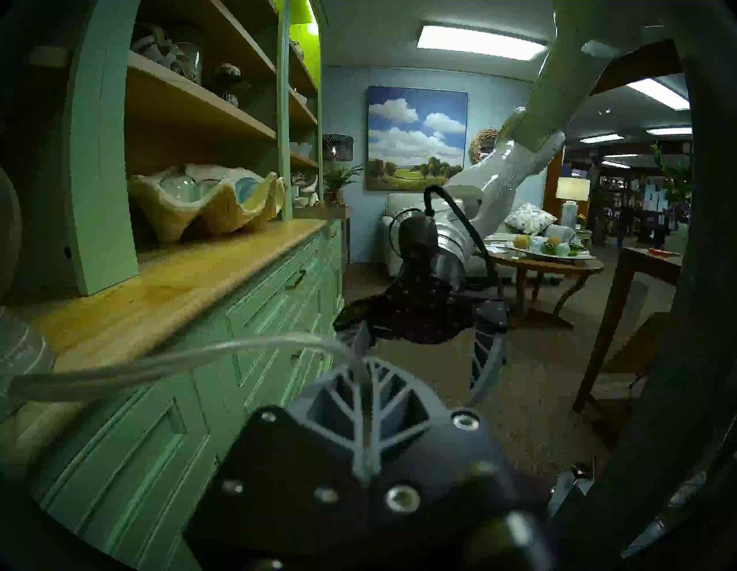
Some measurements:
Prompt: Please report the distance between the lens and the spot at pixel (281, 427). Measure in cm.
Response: In camera coordinates, the spot at pixel (281, 427) has a depth of 7.5 cm.

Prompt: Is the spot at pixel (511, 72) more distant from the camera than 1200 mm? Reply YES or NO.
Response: YES

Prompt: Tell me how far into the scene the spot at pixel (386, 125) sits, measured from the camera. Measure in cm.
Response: The spot at pixel (386, 125) lies at roughly 309.4 cm from the camera.

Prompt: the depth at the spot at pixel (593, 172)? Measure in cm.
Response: The spot at pixel (593, 172) sits 435.3 cm from the camera.

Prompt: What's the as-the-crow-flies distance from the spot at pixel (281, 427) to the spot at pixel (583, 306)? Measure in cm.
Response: Straight-line distance, the spot at pixel (281, 427) to the spot at pixel (583, 306): 297.7 cm.

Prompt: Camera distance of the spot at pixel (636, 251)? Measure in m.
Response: From where the picture was taken, the spot at pixel (636, 251) is about 0.872 m away.

